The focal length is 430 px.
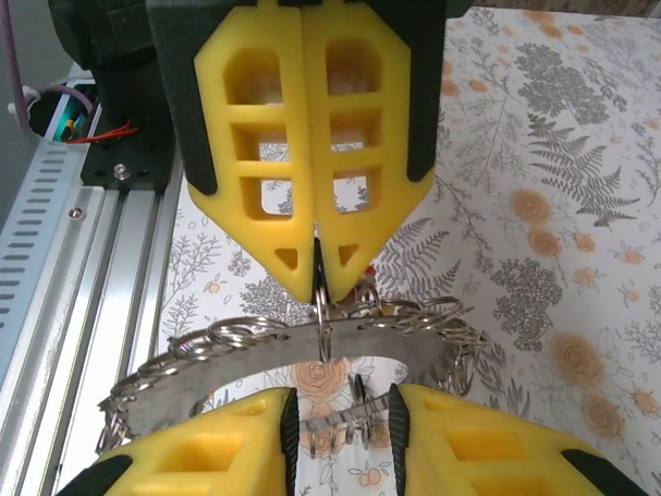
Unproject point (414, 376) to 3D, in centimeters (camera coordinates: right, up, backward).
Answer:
(2.7, -4.2, -13.7)

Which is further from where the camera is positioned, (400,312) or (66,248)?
(66,248)

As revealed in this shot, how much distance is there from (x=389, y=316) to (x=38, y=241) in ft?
1.083

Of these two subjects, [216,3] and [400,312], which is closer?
[216,3]

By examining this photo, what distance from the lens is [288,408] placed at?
0.082 meters

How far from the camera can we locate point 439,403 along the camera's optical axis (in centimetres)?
8.0

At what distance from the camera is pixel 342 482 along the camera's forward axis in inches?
10.36

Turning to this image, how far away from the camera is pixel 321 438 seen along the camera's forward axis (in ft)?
0.898

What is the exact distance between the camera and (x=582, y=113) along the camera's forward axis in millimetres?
478

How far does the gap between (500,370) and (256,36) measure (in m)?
0.300

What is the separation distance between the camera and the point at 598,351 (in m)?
0.322

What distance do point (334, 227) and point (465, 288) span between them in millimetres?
276

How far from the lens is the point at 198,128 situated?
0.266 feet

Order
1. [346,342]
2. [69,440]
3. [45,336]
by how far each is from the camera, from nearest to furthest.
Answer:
[346,342] → [69,440] → [45,336]

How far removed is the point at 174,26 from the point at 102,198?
0.333 metres

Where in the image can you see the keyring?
[240, 371]

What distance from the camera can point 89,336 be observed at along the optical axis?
30.0 cm

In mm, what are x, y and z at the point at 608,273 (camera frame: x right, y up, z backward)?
(242, -22, -362)
